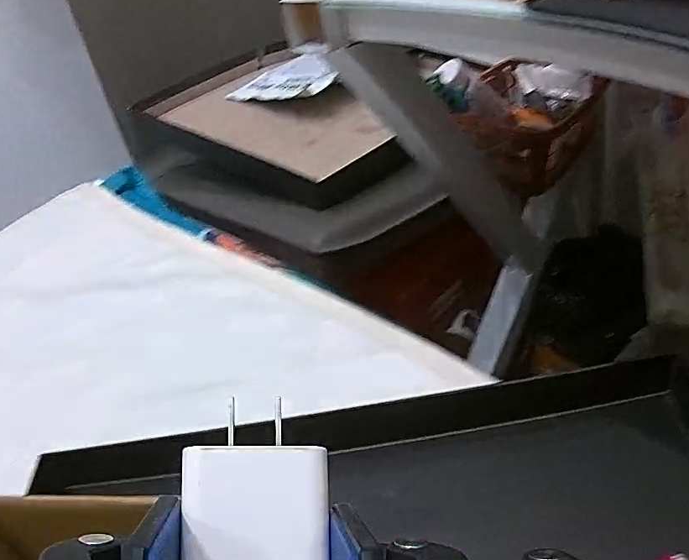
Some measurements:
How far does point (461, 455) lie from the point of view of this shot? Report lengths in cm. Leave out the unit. 34.5
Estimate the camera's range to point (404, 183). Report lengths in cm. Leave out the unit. 68.6
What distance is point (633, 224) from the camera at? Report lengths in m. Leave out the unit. 0.804
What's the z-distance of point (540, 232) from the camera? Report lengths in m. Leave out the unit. 0.730
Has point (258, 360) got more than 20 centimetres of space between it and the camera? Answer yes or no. Yes
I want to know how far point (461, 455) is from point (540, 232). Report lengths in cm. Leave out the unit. 44.9
